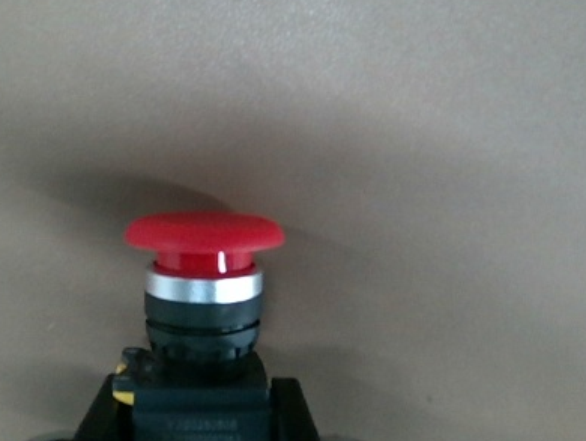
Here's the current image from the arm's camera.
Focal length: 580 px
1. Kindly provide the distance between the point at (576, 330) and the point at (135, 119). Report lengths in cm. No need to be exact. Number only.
14
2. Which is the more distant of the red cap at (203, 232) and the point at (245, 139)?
point at (245, 139)
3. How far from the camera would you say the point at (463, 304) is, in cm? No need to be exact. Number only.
17
